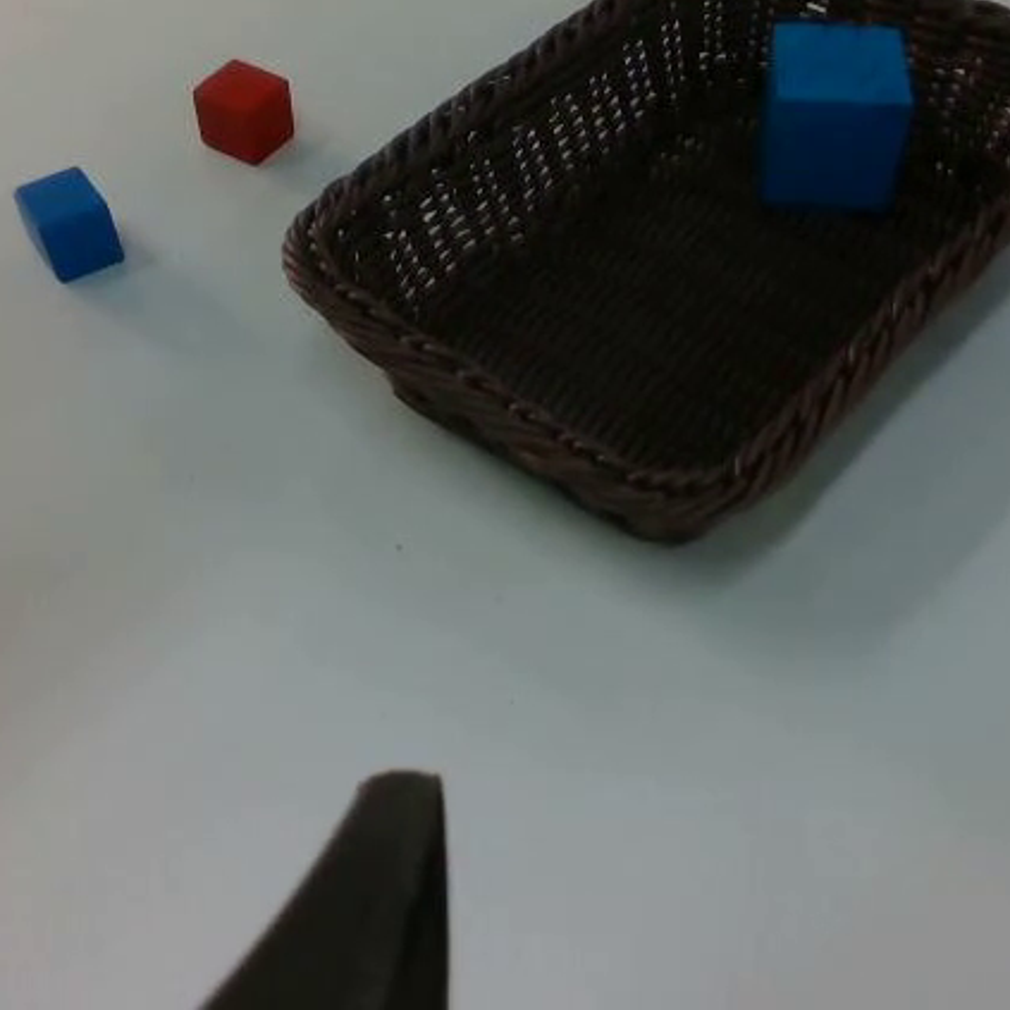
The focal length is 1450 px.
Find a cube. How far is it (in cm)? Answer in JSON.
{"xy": [65, 216], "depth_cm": 56.4}
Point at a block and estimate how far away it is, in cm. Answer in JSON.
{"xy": [839, 79], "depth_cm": 54.6}
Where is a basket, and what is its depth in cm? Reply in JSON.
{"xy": [559, 263], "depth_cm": 57.0}
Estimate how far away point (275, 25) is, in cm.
70.1
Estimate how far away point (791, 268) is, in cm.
56.6
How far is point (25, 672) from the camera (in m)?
0.46
